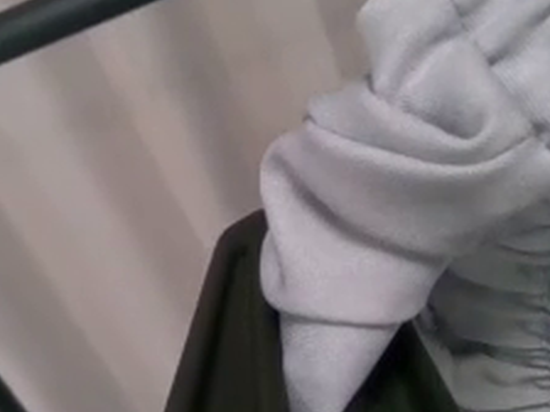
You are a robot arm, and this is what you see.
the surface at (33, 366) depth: 52.5 inches.
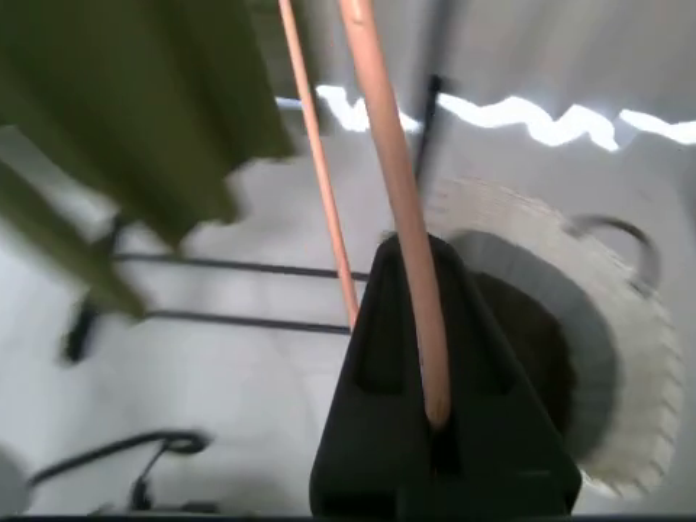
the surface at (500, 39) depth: 45.3 inches.
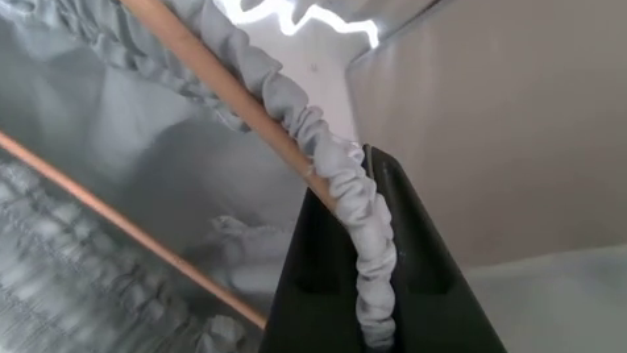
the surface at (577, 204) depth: 39.0 inches.
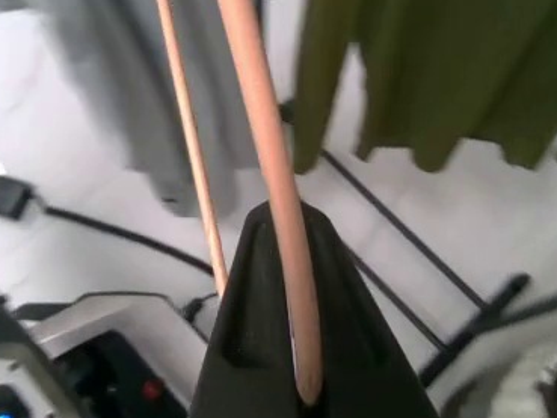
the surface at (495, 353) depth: 43.1 inches.
